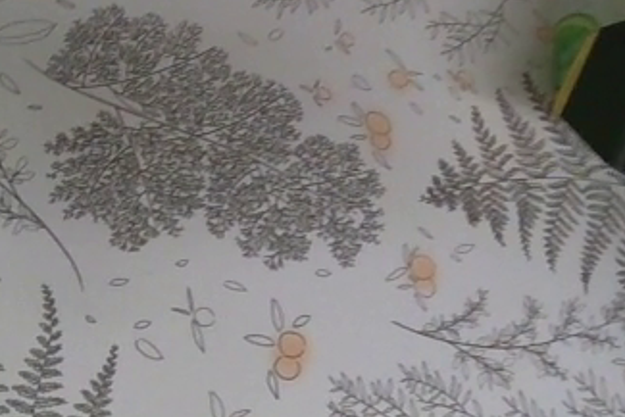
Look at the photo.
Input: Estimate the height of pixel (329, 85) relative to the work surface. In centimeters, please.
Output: Pixel (329, 85) is 0.0 cm above the work surface.
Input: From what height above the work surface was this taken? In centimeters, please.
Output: The lens's height over the work surface is 24.0 cm.
